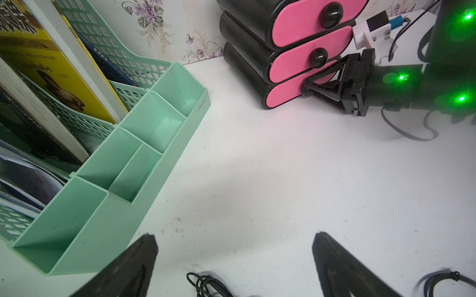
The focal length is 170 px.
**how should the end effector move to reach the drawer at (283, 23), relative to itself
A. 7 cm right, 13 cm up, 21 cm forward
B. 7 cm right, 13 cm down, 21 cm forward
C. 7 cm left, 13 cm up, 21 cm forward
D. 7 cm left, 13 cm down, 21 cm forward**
A

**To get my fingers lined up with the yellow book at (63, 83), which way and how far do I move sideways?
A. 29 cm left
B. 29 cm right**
A

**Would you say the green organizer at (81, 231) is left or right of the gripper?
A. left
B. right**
A

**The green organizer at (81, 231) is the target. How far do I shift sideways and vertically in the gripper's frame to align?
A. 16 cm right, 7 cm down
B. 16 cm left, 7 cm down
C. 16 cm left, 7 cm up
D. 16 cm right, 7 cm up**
B

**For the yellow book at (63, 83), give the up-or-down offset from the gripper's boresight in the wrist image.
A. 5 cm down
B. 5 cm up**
B

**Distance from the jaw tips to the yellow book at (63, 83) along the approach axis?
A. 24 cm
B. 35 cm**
A

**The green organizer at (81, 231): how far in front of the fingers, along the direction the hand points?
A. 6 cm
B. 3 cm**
A

